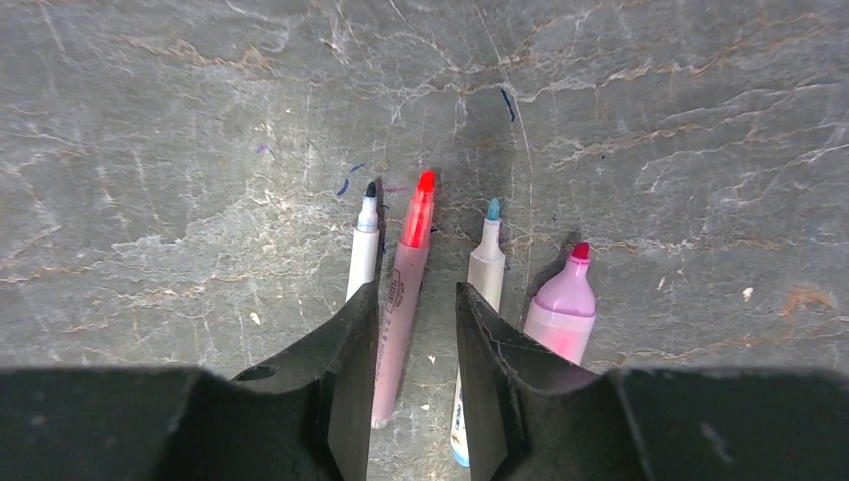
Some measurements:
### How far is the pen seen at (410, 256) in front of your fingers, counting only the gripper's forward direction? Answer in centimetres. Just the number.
1.3

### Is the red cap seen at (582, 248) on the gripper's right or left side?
right

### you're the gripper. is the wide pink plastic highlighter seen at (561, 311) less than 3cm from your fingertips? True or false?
false

